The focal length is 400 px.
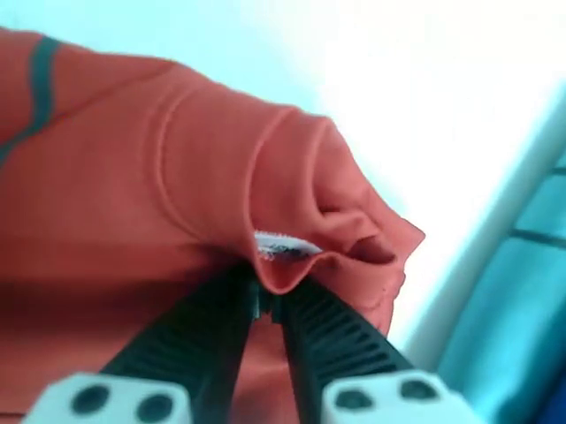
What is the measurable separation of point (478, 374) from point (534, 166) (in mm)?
61

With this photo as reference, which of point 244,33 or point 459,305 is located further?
point 459,305

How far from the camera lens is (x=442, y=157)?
0.372 ft

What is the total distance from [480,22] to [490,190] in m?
0.046

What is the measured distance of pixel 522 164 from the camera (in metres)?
0.115

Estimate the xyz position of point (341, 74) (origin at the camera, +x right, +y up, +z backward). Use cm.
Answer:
(1.3, 3.7, -10.7)

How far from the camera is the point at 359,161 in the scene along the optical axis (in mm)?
112

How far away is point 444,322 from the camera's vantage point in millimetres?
125

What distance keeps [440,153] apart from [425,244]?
27 mm

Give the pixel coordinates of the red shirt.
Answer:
(133,177)

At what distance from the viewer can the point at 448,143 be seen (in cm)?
11.2

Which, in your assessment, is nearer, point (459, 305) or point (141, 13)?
point (141, 13)

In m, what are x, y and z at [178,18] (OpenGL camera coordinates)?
(-0.029, 0.049, -0.101)

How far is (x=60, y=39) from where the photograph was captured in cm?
9.9

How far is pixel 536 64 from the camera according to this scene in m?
0.109

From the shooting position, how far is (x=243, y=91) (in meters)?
0.106

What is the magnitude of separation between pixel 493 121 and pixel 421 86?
2.3 centimetres

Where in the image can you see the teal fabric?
(517, 292)
